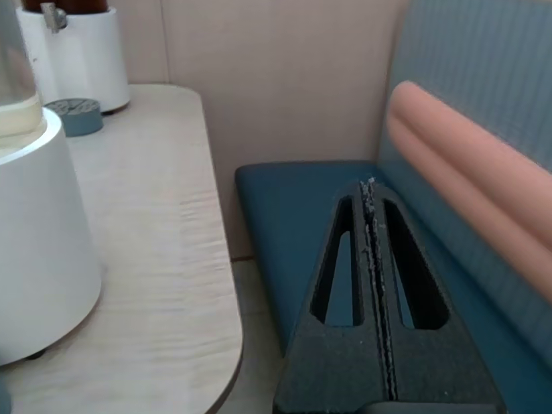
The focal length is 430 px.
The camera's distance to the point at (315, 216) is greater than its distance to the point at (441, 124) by 0.20 metres.
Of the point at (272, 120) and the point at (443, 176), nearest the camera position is the point at (443, 176).
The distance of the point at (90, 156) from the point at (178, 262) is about 0.42 metres.
